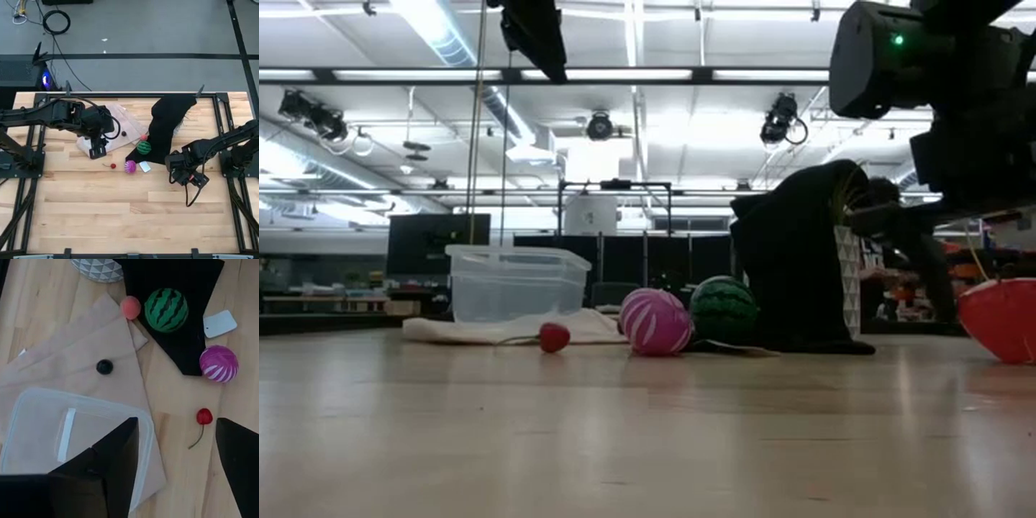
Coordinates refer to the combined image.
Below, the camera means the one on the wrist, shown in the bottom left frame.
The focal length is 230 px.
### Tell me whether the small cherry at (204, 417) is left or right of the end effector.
right

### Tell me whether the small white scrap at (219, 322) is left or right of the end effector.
right

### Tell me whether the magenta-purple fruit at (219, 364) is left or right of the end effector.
right

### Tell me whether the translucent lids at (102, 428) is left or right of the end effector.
left

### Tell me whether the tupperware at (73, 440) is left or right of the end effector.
left

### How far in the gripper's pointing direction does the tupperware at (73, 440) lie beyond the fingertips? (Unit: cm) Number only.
21.1

